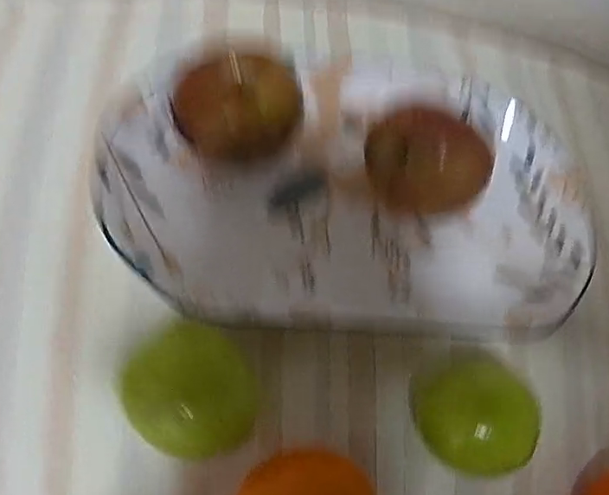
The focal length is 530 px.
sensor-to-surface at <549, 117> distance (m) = 0.37
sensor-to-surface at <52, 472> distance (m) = 0.21
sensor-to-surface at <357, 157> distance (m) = 0.30
